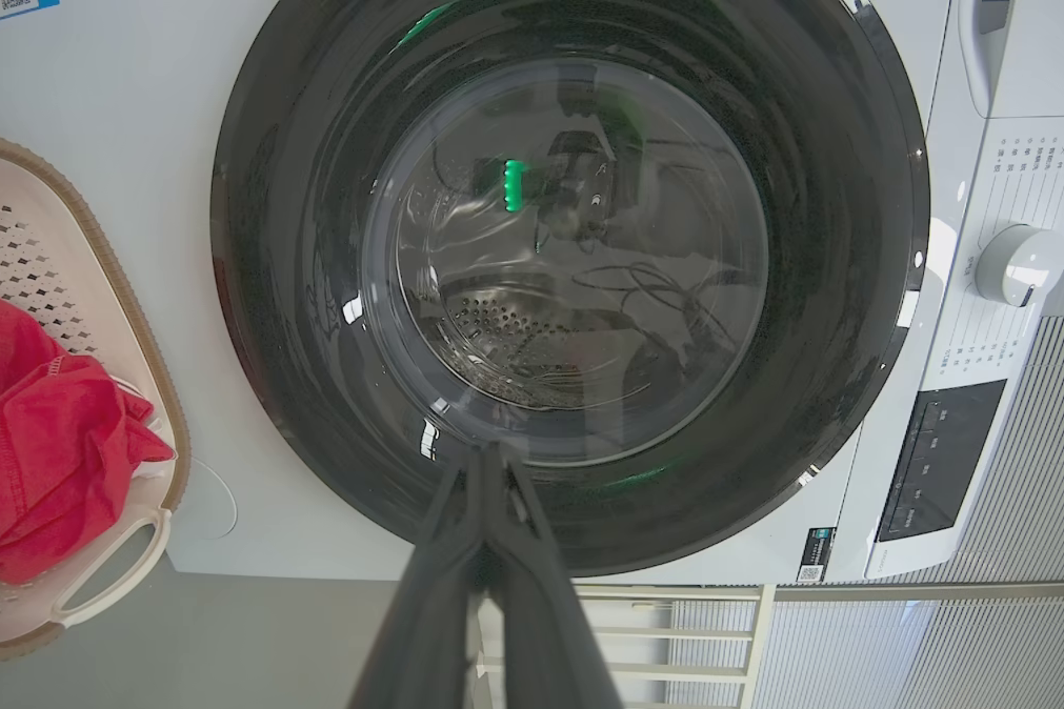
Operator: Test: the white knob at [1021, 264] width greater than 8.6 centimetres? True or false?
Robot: false
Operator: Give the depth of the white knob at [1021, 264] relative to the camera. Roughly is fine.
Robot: 31 centimetres
